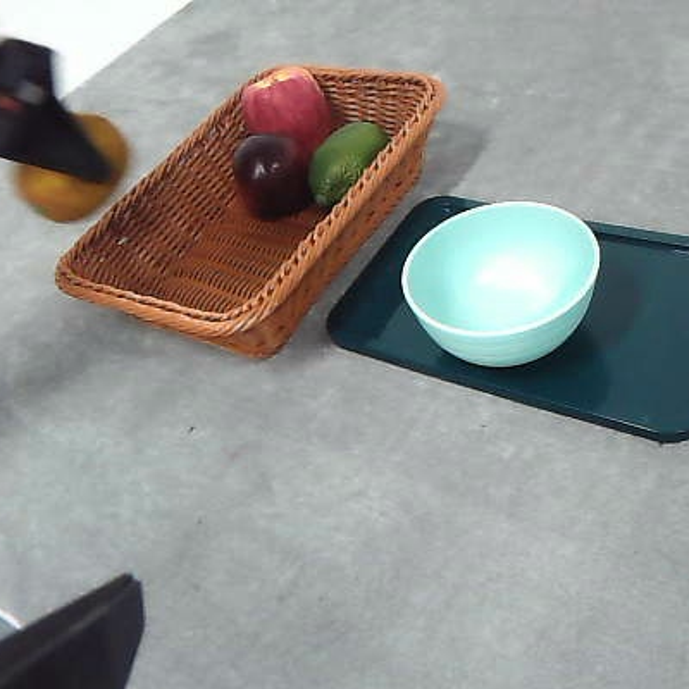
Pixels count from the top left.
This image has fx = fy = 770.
Work out how far left or right the bowl at (x=500, y=279) is from the claw. In m, please.
0.049 to the right

If the hand keeps moving straight where it points, how far until the fingertips are level with the bowl at (x=500, y=279) in m?
0.413

